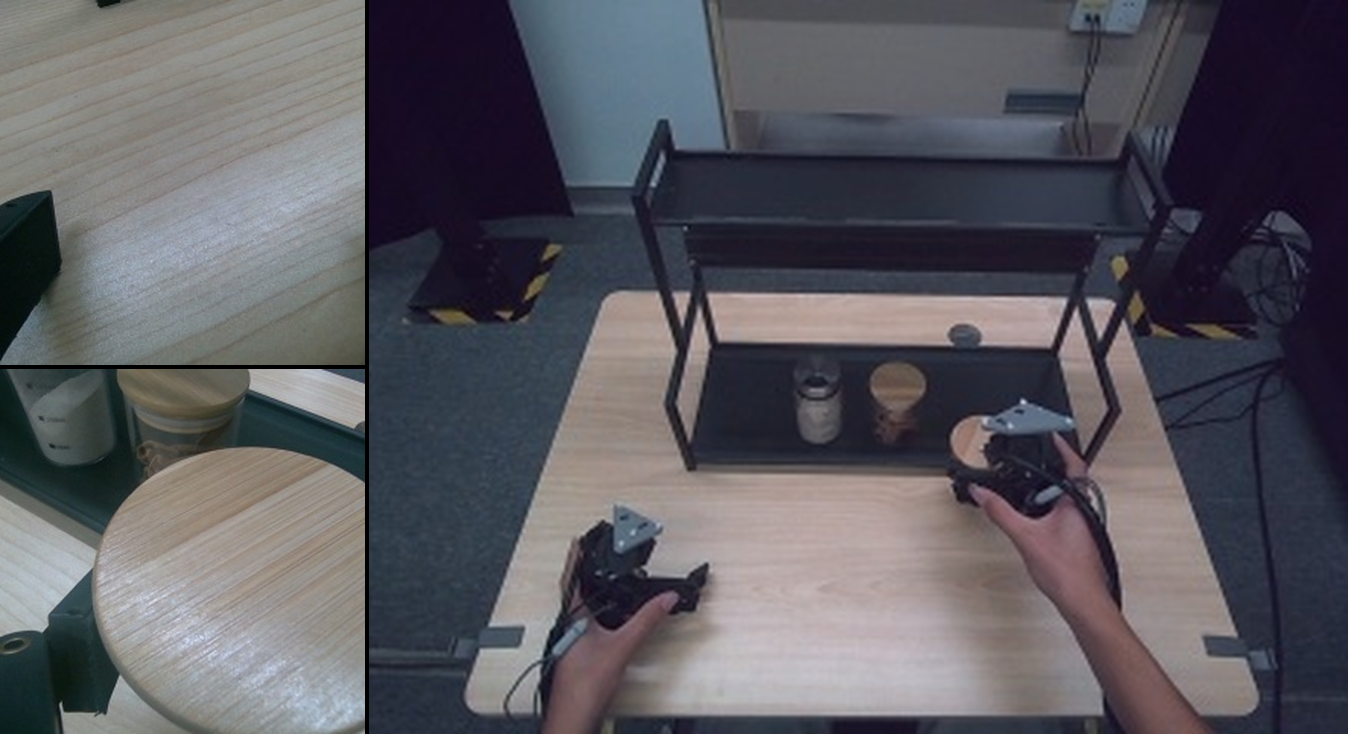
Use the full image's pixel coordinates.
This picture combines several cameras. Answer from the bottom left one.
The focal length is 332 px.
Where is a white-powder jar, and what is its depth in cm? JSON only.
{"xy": [64, 410], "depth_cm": 19.5}
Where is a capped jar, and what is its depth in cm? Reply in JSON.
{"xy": [187, 404], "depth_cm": 14.9}
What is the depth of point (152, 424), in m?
0.157
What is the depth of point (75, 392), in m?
0.191
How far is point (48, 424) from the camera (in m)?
0.201
